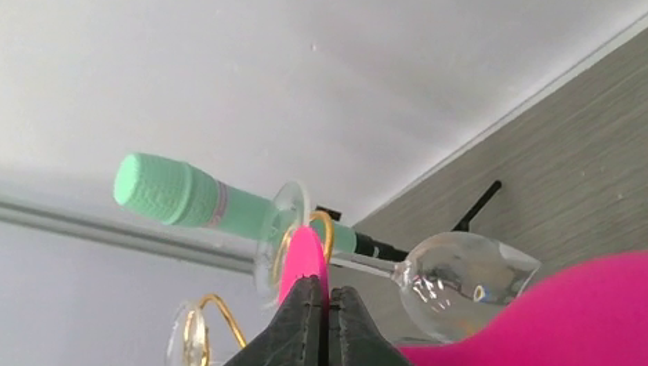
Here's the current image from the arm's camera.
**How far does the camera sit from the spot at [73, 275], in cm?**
87.1 cm

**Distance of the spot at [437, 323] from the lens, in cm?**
34.6 cm

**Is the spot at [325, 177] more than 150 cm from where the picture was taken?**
no

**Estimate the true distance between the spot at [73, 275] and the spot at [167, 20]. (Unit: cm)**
45.9 cm

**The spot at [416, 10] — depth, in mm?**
575 mm

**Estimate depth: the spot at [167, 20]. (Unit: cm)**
58.9 cm

